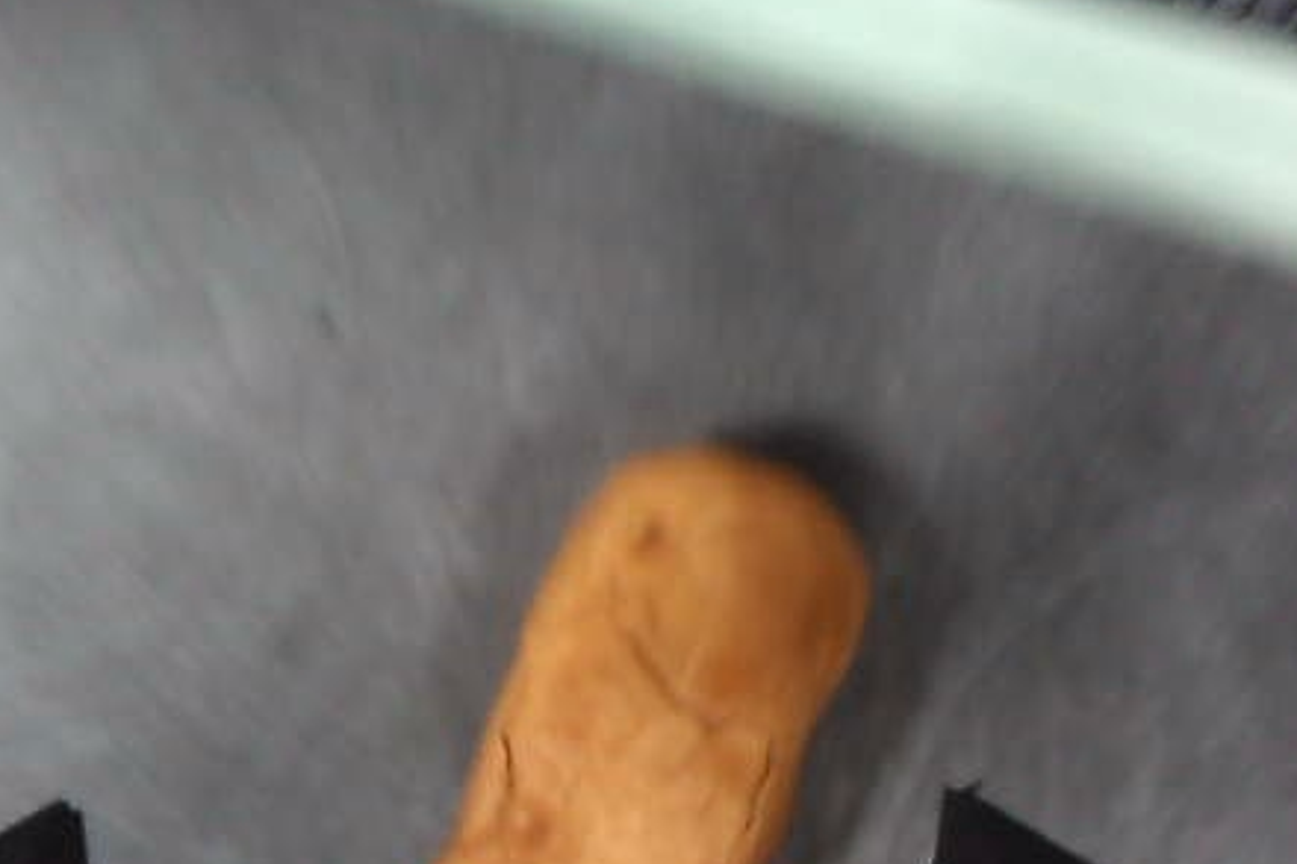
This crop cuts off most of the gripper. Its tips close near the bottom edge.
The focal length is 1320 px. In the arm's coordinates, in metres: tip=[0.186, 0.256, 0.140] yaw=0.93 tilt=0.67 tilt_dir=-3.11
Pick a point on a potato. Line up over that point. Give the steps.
Potato: pixel (649, 738)
Spot straight below the gripper: (723, 801)
Offset right in the picture ≈ -0.010 m
Offset up in the picture ≈ 0.008 m
Picture right, in the arm's axes = (cos(yaw), sin(yaw)) = (cos(0.93), sin(0.93)) = (0.598, 0.802)
Picture up, in the arm's axes = (-sin(yaw), cos(yaw)) = (-0.802, 0.598)
Move = offset right × picture right + offset up × picture up = -0.010 × (0.598, 0.802) + 0.008 × (-0.802, 0.598) = (-0.012, -0.003) m
New position = tip + move = (0.186, 0.256) + (-0.012, -0.003) = (0.174, 0.253) m
Length of the move = √((-0.012)² + (-0.003)²) = 0.012 m
Lined up before moving (within 0.02 m)? 0.012 < 0.02, so yes
